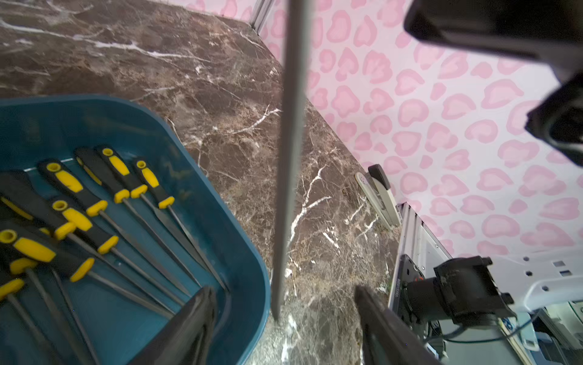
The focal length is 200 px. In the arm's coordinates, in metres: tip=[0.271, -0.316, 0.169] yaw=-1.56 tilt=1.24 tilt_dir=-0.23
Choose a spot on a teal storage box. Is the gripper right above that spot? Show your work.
Teal storage box: pixel (239, 239)
Going straight down, the gripper lands at: (191, 331)
Gap right in the image ≈ 0.012 m
Gap up in the image ≈ 0.068 m
Image right, in the arm's axes = (cos(yaw), sin(yaw)) = (cos(-1.56), sin(-1.56)) = (0.011, -1.000)
Image up, in the arm's axes = (-sin(yaw), cos(yaw)) = (1.000, 0.011)
Move = gap right × image right + gap up × image up = 0.012 × (0.011, -1.000) + 0.068 × (1.000, 0.011) = (0.068, -0.011) m
Target = tip + move = (0.271, -0.316) + (0.068, -0.011) = (0.339, -0.327) m
Distance to move = √(0.068² + (-0.011)²) = 0.069 m
Lined up (within 0.02 m)? 0.069 ≥ 0.02, so no
